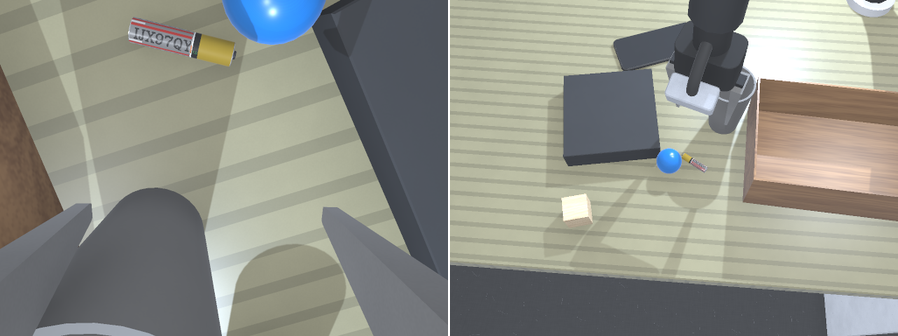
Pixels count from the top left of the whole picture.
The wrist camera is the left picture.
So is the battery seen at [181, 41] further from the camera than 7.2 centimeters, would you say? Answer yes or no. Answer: Yes.
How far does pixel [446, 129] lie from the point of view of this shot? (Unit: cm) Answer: 14.9 centimeters.
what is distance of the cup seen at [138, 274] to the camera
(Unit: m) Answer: 0.108 meters.
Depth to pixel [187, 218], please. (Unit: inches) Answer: 6.6 inches.
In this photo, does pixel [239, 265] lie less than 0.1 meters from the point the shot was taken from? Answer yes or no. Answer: No.
